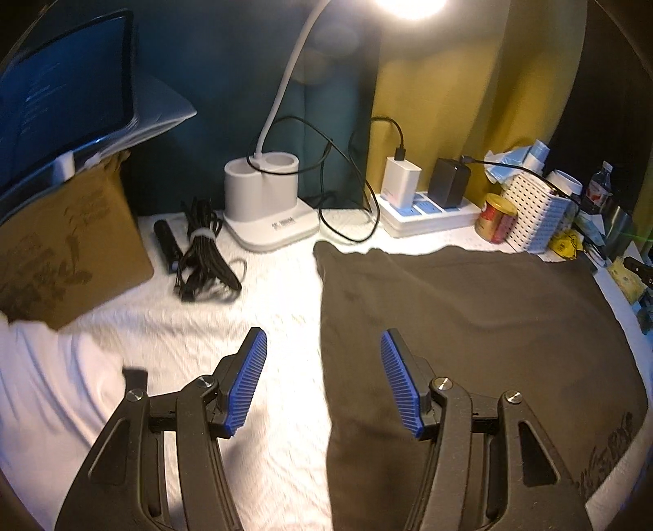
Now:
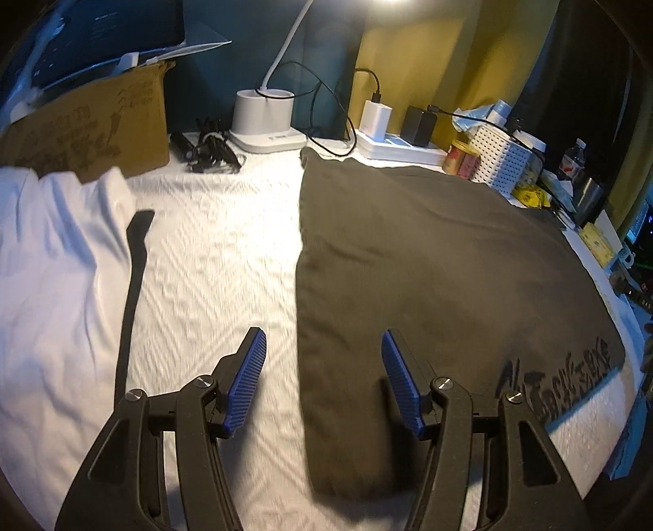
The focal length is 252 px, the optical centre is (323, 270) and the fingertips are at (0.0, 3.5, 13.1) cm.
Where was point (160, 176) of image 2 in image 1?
[144, 312]
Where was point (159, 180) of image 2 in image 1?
[143, 318]
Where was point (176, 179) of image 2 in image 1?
[164, 320]
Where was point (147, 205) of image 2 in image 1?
[137, 357]
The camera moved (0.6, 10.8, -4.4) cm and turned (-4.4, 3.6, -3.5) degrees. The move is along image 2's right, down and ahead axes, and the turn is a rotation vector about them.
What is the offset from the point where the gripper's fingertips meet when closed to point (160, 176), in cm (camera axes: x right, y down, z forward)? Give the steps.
In image 1: (144, 312)
Lens distortion: too large to triangulate
Depth by eye ~ 20.3 cm
Right of the camera ~ -16.6 cm
Down from the camera ~ -9.6 cm
From the fingertips = (right, down, depth) - fingertips = (-16.6, -9.6, 20.3) - (0.0, 3.5, 13.1) = (-16.6, -13.1, 7.2) cm
Between the fingers? no
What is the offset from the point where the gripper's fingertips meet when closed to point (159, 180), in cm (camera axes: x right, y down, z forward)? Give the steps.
In image 1: (143, 318)
Lens distortion: too large to triangulate
Depth by eye ~ 20.3 cm
Right of the camera ~ -16.7 cm
Down from the camera ~ -9.1 cm
From the fingertips = (right, down, depth) - fingertips = (-16.7, -9.1, 20.3) - (0.0, 3.5, 13.1) = (-16.7, -12.6, 7.2) cm
Between the fingers? no
